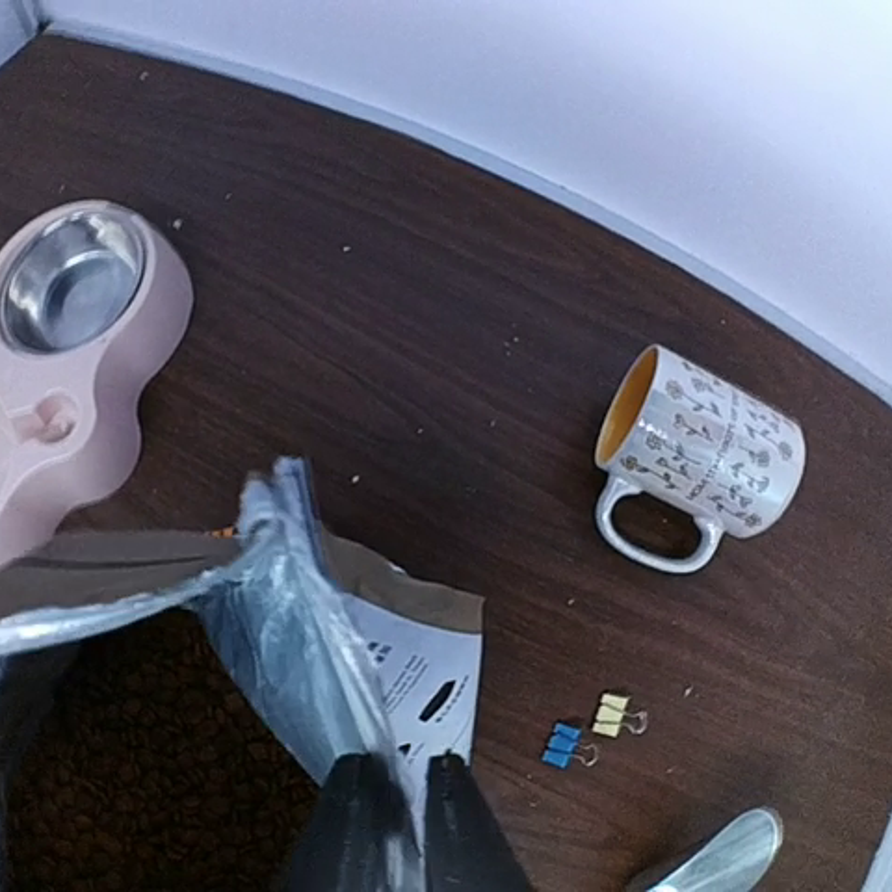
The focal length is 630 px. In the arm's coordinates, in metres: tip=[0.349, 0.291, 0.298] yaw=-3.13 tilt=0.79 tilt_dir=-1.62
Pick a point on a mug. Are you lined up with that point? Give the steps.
Mug: at (688, 441)
Where the gripper would land if lowered vertically: (400, 778)
Error right in the picture ≈ 0.183 m
Error up in the picture ≈ 0.139 m
Picture right, in the arm's axes = (cos(yaw), sin(yaw)) = (cos(-3.13), sin(-3.13)) = (-1.000, -0.012)
Picture up, in the arm's axes = (-sin(yaw), cos(yaw)) = (0.012, -1.000)
Move = error right × picture right + error up × picture up = 0.183 × (-1.000, -0.012) + 0.139 × (0.012, -1.000) = (-0.181, -0.141) m
New position = tip + move = (0.349, 0.291) + (-0.181, -0.141) = (0.168, 0.150) m
Distance to move = √((-0.181)² + (-0.141)²) = 0.229 m
Lined up (within 0.02 m)? 0.229 ≥ 0.02, so no
